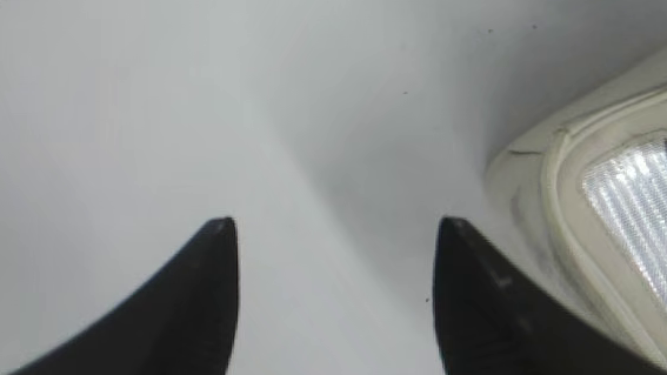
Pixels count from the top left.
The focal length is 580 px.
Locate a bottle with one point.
not visible
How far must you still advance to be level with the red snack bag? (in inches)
not in frame
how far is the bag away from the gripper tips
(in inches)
6.6
